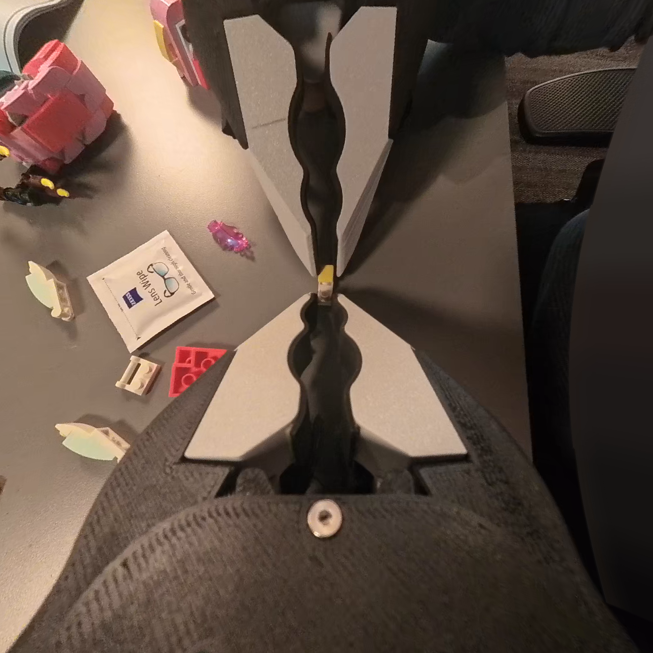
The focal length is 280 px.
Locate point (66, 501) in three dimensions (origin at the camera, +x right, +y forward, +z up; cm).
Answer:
(-11.7, 12.7, -7.9)

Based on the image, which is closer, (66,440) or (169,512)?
(169,512)

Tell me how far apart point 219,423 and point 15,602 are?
14.2 centimetres

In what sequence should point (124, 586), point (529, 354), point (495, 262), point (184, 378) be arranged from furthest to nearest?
point (529, 354), point (495, 262), point (184, 378), point (124, 586)

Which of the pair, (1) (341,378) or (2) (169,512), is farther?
(1) (341,378)

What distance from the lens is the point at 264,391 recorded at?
80 mm

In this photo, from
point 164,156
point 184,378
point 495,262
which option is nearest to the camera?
point 184,378

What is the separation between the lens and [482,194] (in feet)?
0.569

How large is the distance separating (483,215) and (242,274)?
0.147m

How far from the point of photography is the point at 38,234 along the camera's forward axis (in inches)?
6.58

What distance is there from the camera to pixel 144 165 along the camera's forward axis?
0.181 m

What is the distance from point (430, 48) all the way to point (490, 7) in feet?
0.151

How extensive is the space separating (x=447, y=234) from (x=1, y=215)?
0.267 m

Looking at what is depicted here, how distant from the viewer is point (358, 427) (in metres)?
0.070

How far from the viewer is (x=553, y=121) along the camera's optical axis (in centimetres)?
28.5

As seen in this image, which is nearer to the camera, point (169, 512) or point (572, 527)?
point (169, 512)

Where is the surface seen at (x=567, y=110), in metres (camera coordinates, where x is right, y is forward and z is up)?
(0.244, 0.284, 0.219)

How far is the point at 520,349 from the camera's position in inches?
5.75

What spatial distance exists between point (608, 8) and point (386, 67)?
0.604ft

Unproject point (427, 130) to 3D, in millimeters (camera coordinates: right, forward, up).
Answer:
(68, 188, 132)

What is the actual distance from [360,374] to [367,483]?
0.235ft

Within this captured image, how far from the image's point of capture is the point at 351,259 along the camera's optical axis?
16.2 centimetres

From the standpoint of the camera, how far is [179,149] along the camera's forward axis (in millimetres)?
185
